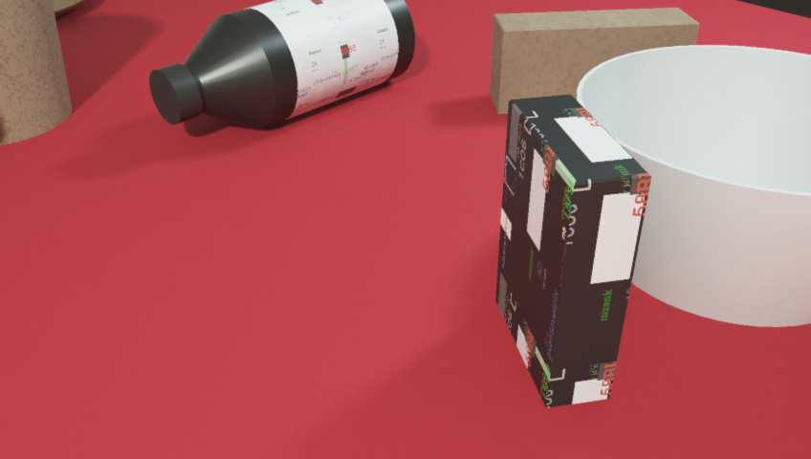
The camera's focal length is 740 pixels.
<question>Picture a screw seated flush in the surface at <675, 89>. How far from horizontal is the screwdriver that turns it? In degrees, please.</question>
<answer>14</answer>
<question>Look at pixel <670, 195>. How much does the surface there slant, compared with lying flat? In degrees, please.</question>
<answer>78</answer>
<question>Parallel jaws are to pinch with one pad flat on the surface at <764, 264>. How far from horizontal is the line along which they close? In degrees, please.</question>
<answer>16</answer>
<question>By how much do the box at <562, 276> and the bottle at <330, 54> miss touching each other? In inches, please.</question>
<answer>7.0</answer>
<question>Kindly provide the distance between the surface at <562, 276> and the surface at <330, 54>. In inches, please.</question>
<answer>9.8</answer>
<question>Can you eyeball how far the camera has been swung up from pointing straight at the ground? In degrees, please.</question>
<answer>57</answer>
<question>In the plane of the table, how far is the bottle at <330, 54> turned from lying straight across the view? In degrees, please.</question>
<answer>45</answer>
